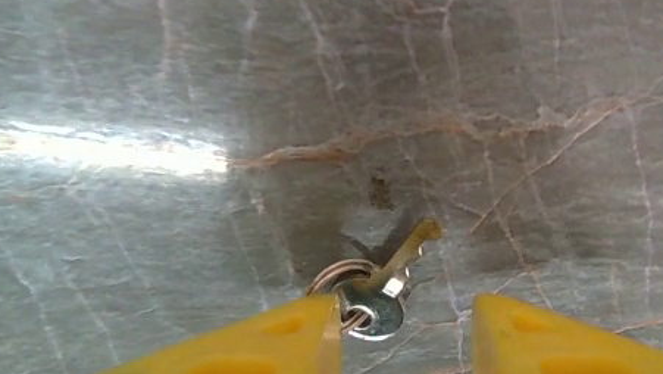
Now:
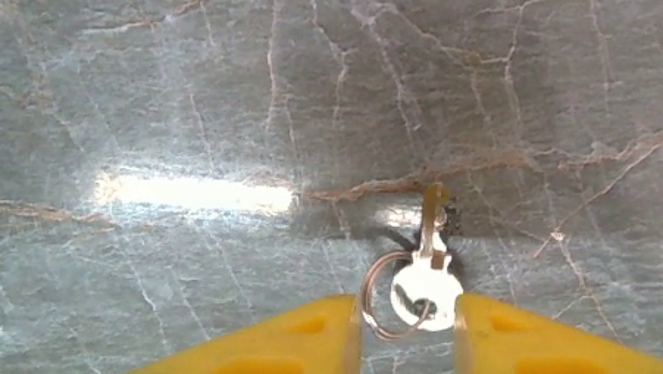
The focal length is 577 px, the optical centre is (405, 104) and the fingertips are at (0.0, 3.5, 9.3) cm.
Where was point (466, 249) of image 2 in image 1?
[395, 224]
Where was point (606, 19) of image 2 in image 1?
out of view
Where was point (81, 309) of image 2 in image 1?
out of view
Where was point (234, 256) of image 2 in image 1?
[126, 232]
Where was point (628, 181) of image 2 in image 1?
[575, 151]
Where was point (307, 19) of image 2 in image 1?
out of view
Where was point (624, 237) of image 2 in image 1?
[568, 211]
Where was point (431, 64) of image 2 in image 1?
[357, 12]
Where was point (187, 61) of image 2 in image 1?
out of view
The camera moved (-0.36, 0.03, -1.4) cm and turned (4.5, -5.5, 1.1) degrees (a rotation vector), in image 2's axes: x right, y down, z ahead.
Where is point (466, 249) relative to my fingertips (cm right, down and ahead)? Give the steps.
Match in image 1: (395, 224)
Lens distortion: small
Corrected for the turn = (395, 224) rotated by (-4.5, 5.5, -1.1) degrees = (454, 272)
Disparity in y = 272 - 249 = 23 px
Pixels from centre = 272 - 104 = 168 px
Depth = (focal length * move down - pixels from centre * move ahead) / disparity = (577 * 0.03 - 168 * (-1.4)) / 23 = (17.31 - (-235.2)) / 23 = 252.51 / 23 = 11.0 cm
Right of the camera = (x - centre x) * depth / focal length = (466 - 405) * 11.0 / 577 = 1.2 cm
Down from the camera = (y - centre y) * depth / focal length = (249 - 104) * 11.0 / 577 = 2.8 cm
Offset = (right, down, depth) - fingertips = (1.2, 2.8, 11.0) - (0.0, 3.5, 9.3) = (1.2, -0.7, 1.7) cm
If I closed now, would that point be between the fingertips? no
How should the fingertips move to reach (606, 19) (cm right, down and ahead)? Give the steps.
Match in image 1: out of view, so can't triangulate
Depth ≈ 9.5 cm
Right of the camera = (x - centre x) * depth / focal length = (606 - 405) * 9.5 / 577 = 3.3 cm
Down from the camera = (y - centre y) * depth / focal length = (19 - 104) * 9.5 / 577 = -1.4 cm
Offset = (right, down, depth) - fingertips = (3.3, -1.4, 9.5) - (0.0, 3.5, 9.3) = (3.3, -4.9, 0.2) cm
If I closed now, would that point be between the fingertips? no
